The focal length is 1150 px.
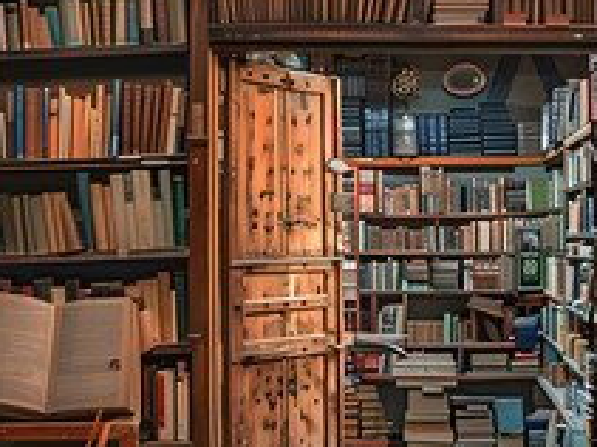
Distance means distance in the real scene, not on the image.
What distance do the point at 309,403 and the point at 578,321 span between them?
204 centimetres

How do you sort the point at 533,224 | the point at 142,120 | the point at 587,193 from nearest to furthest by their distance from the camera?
the point at 142,120 → the point at 587,193 → the point at 533,224

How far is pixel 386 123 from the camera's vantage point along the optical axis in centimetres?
884

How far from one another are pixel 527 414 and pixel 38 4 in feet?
16.9

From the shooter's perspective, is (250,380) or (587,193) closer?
(250,380)

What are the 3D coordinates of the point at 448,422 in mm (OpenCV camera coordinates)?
(1100, 1457, 8328)

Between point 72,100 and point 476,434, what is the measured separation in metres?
4.48

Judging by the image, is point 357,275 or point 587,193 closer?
point 587,193

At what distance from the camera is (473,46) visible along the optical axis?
16.1 feet

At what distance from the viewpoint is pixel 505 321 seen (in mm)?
8697

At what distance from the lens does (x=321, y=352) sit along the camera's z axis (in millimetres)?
5627

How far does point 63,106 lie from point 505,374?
4.72 metres

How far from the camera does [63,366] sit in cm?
437

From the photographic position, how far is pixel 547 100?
29.5 feet

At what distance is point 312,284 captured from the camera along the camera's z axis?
564cm

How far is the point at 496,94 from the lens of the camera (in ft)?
29.7

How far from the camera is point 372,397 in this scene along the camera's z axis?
8.05 meters

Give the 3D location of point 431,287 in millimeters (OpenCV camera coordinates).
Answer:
(1039, 495, 8895)

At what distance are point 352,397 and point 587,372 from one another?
201 cm

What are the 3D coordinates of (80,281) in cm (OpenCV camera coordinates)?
(-96, 26, 516)

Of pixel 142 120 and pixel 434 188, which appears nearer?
pixel 142 120

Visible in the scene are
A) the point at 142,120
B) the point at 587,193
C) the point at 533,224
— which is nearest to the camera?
the point at 142,120

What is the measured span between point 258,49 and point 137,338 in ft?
4.45
